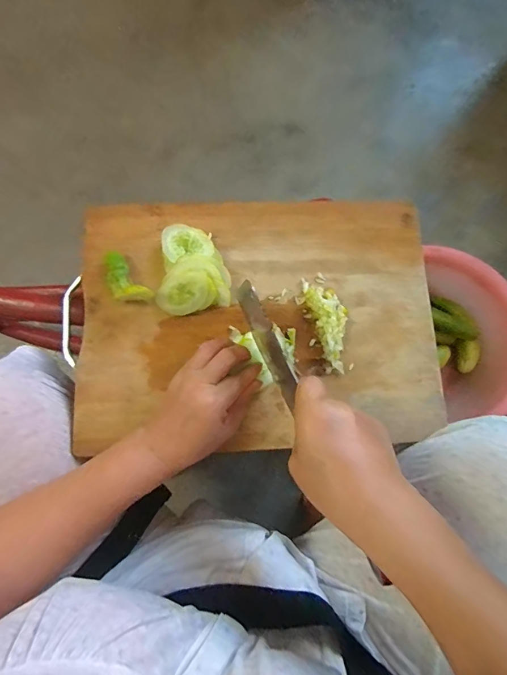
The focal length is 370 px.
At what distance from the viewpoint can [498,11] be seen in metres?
1.016

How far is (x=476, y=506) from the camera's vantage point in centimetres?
31.5

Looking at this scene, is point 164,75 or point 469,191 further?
point 164,75

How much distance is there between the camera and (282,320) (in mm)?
419

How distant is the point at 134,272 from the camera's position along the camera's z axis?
43.0cm

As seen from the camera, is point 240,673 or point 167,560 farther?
point 167,560

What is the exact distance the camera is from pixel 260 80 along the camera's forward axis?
3.035 ft

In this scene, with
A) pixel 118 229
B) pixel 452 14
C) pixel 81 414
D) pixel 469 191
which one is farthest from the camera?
pixel 452 14

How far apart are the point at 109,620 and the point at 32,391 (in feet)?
0.743

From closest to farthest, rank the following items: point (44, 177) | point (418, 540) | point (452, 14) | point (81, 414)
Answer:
point (418, 540)
point (81, 414)
point (44, 177)
point (452, 14)

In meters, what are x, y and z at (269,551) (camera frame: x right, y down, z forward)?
(0.017, 0.222, 0.383)

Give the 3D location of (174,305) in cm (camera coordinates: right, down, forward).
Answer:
(-8.8, -3.6, 41.3)

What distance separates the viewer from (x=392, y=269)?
44.2 centimetres

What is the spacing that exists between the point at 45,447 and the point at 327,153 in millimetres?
845

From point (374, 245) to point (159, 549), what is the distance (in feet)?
1.370

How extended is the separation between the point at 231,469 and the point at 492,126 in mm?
1045

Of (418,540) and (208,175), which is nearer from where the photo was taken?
(418,540)

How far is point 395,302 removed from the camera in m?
0.432

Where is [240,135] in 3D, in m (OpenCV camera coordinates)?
(-0.033, -0.502, 0.920)

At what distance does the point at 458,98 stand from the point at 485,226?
377 millimetres

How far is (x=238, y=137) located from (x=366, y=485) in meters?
0.908

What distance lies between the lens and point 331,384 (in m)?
0.406

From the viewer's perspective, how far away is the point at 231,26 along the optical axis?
36.51 inches
